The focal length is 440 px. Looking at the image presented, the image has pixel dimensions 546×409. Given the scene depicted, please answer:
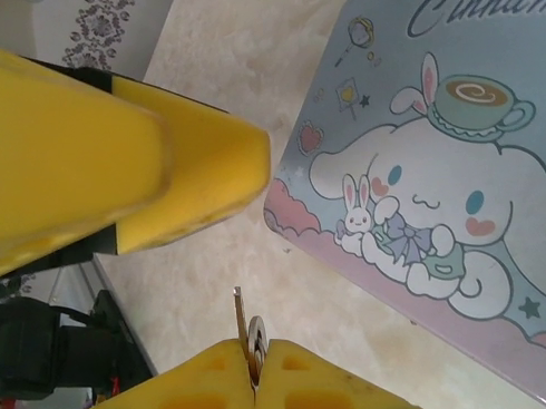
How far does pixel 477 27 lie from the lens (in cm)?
16.2

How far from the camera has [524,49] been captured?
147 mm

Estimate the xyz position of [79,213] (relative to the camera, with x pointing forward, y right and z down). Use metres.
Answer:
(0.072, -0.032, 0.001)

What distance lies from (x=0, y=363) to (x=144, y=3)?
0.54 meters

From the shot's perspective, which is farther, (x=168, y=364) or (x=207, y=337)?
(x=168, y=364)

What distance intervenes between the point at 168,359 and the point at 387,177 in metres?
0.31

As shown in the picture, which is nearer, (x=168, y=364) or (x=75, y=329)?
(x=168, y=364)

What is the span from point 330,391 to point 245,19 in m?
0.44

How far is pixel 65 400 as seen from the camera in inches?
22.98

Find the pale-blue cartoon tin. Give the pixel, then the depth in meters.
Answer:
(477, 96), 0.156 meters

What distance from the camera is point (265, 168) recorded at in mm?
116

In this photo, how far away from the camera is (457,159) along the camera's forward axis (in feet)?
0.51

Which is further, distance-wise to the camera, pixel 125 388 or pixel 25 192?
pixel 125 388

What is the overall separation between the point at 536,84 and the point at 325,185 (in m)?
0.09

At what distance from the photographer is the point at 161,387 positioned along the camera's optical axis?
72mm

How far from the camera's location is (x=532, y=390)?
0.406 ft

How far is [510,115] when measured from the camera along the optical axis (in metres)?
0.14

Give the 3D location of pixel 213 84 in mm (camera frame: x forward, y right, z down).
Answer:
(472, -65, -131)
